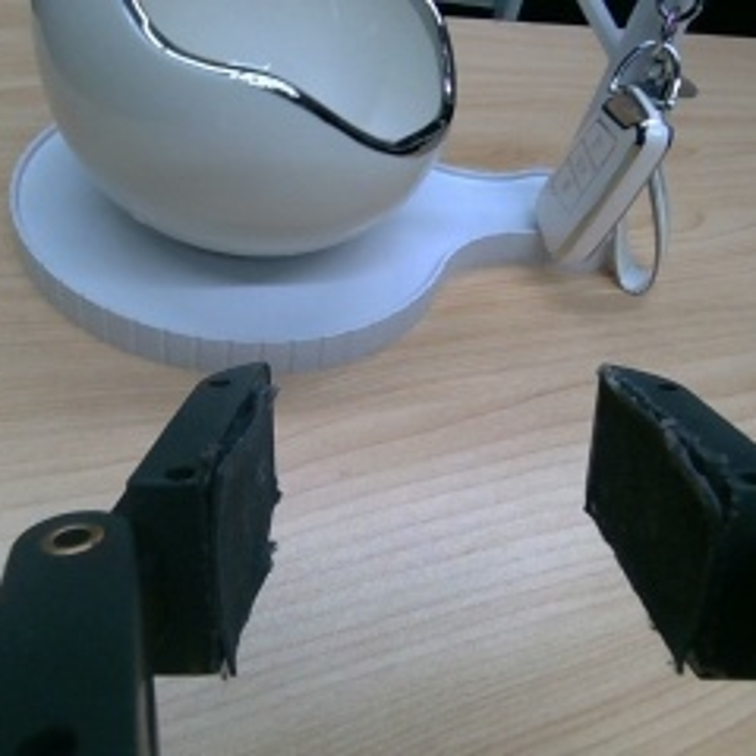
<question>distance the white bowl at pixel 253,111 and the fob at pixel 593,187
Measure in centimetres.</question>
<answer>Estimated: 13.6 cm.</answer>
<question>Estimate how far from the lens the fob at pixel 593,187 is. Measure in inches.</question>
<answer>9.9 in.</answer>
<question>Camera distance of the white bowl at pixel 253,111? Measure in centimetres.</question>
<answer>Maybe 17.7 cm.</answer>
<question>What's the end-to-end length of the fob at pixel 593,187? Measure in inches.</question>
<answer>Maybe 2.6 in.</answer>
